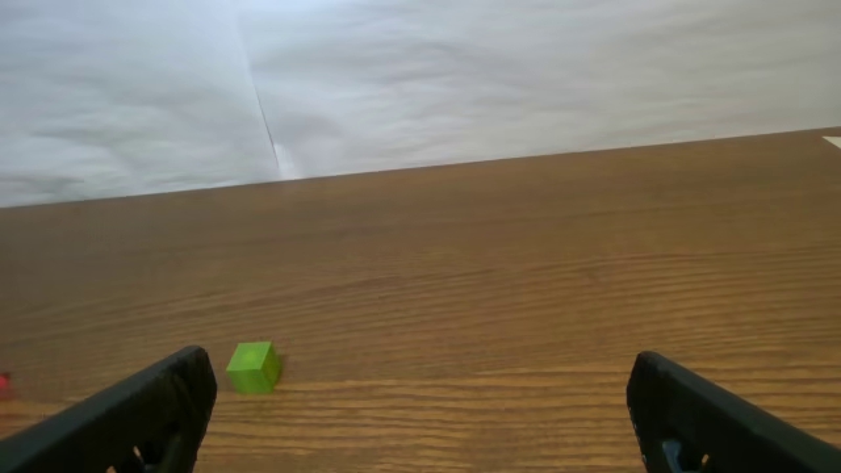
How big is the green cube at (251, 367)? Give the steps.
Actual size ≈ 3.8 cm
Edge pixels: (226, 367), (280, 367)
Apparent size = 280 - 226 = 54 px
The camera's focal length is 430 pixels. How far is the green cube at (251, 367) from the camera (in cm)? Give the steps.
Distance from the camera = focal length * actual size / apparent size = 430 * 3.8 / 54 = 30.3 cm
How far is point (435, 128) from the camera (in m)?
0.615
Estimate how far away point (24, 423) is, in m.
0.322
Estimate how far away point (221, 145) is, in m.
0.634
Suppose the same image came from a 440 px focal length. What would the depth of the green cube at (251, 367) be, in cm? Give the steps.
Distance from the camera = focal length * actual size / apparent size = 440 * 3.8 / 54 = 31.0 cm
